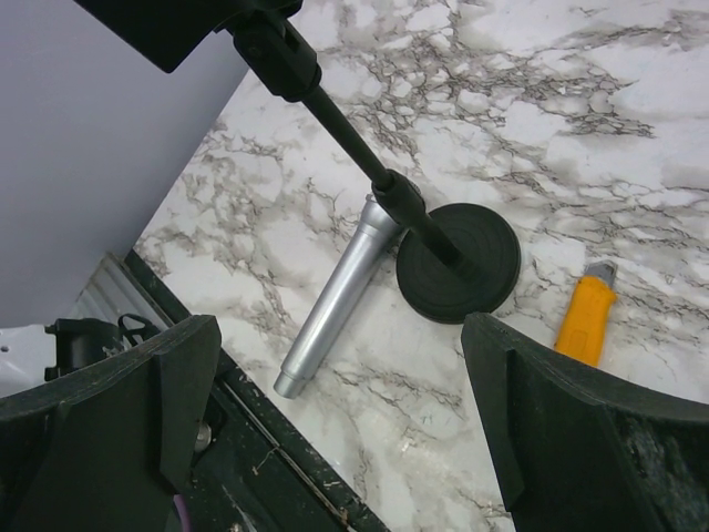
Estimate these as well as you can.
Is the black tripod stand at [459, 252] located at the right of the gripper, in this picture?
Yes.

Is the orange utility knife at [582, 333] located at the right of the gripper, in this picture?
Yes.

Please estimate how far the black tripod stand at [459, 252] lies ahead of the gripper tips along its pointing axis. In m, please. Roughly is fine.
0.17 m.

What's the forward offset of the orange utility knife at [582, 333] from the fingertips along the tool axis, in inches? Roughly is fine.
3 in.

